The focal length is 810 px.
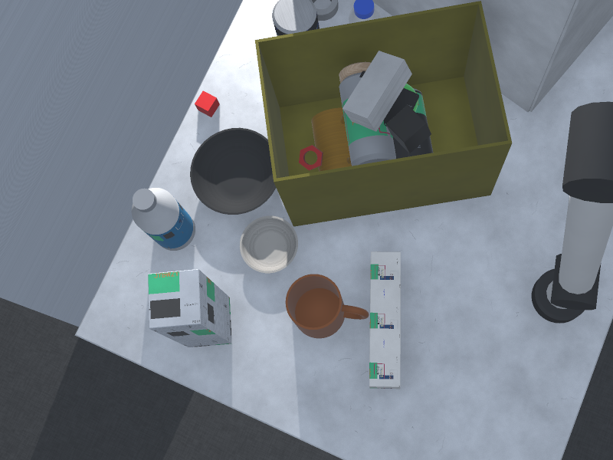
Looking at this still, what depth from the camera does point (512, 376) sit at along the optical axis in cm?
114.6

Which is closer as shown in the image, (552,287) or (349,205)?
(552,287)

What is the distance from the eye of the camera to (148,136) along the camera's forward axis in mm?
2044

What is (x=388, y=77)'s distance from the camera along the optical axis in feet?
3.48

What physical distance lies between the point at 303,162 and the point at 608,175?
628 mm

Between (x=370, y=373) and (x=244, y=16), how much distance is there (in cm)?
61.8

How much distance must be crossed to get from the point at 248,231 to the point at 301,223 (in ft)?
0.26

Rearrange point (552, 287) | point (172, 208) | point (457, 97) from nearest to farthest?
point (552, 287), point (172, 208), point (457, 97)

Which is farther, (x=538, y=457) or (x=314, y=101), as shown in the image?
(x=314, y=101)

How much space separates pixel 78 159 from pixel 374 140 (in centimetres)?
88.9

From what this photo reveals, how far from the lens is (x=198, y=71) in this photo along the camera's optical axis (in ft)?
7.17

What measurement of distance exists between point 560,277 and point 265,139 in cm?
48.3

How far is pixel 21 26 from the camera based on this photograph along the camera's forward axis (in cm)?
139.0

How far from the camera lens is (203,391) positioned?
3.882 ft

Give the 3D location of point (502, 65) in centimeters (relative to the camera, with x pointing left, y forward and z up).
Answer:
(-28.4, 117.9, 23.9)

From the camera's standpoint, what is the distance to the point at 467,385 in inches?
45.23

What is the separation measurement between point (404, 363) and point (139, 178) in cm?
113.7

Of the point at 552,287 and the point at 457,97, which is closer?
the point at 552,287

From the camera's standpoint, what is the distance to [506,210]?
3.960ft

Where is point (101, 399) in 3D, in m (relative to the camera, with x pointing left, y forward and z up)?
(0.533, 2.111, -0.442)

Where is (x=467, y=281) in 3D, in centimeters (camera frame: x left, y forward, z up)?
(-23.6, 118.6, -7.6)

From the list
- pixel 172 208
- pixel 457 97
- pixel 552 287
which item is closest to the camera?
pixel 552 287

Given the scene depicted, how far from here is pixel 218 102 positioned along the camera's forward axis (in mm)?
1288
